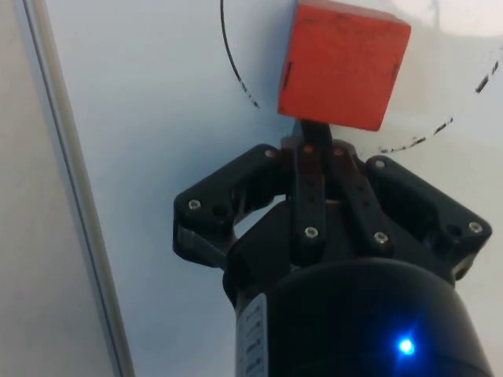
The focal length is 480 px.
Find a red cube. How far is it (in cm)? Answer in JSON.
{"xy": [346, 50], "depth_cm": 20.1}
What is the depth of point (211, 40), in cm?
26.7
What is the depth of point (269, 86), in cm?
27.6
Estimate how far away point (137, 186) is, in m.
0.315
